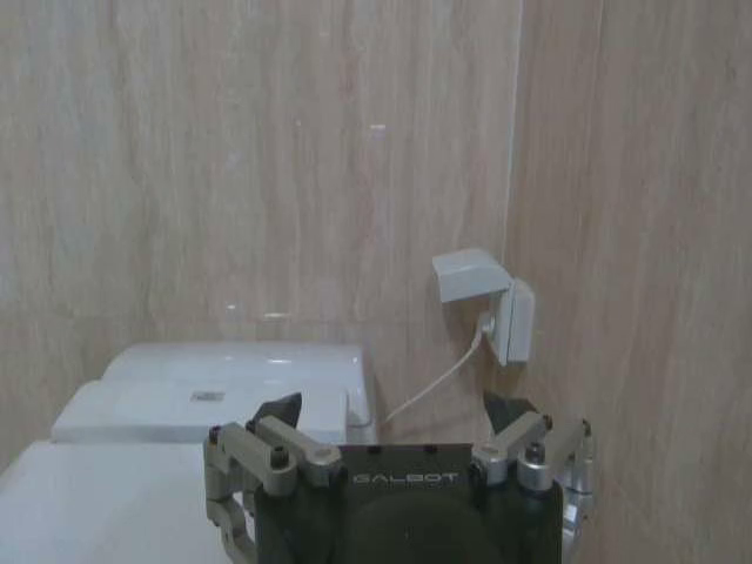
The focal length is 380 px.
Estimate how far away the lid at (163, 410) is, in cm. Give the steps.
True span ≈ 37.0 cm
Opposite edges: (64, 410), (346, 412)
Span in the image = sqrt((346 - 64)^2 + (412 - 410)^2) = 282 px
Depth = focal length * true span / span in the image = 380 * 37.0 / 282 = 49.9 cm
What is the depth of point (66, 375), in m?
0.774
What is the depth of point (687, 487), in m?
0.327
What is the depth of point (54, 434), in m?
0.478
